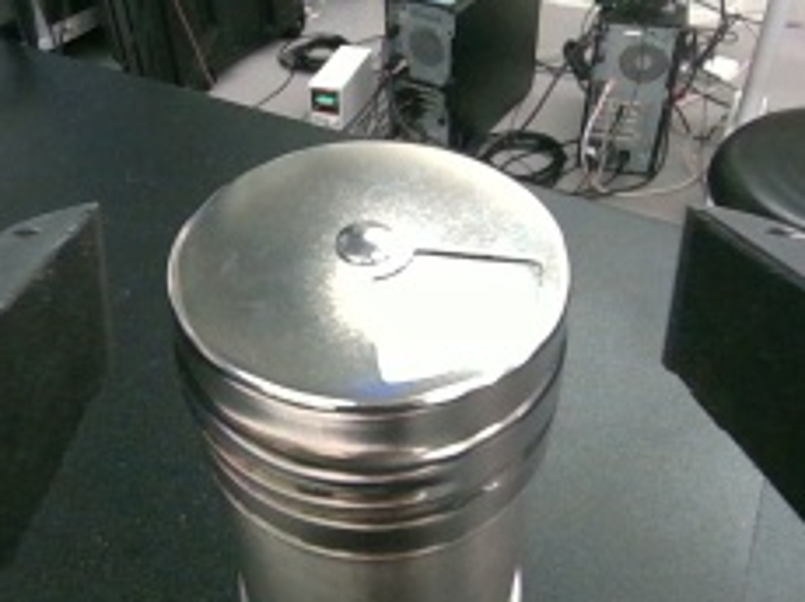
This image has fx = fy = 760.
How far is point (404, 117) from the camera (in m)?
1.639
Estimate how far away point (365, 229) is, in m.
0.079
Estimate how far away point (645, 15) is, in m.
1.393
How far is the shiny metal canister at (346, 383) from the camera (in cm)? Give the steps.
Physical size ~ 3.3 cm
Opposite edges: (183, 383), (558, 383)
Size in pixels = 558 - 183 = 375 px
Depth = focal length * physical size / size in pixels = 760 * 3.3 / 375 = 6.7 cm
